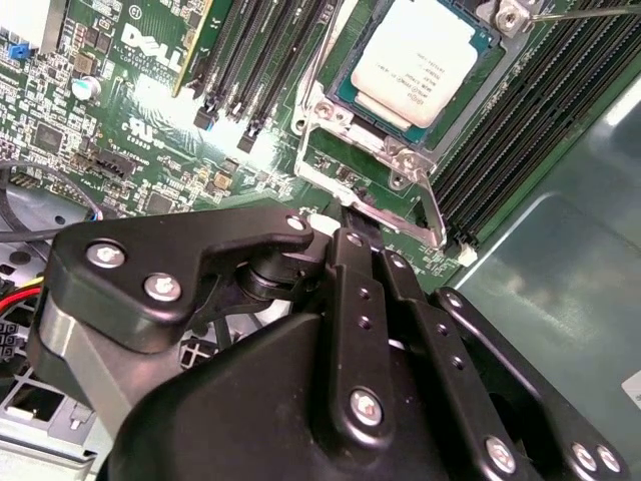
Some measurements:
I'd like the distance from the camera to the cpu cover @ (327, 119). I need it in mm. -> About 180 mm.
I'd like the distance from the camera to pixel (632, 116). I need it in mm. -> About 174 mm.
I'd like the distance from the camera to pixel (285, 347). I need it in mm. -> About 78 mm.
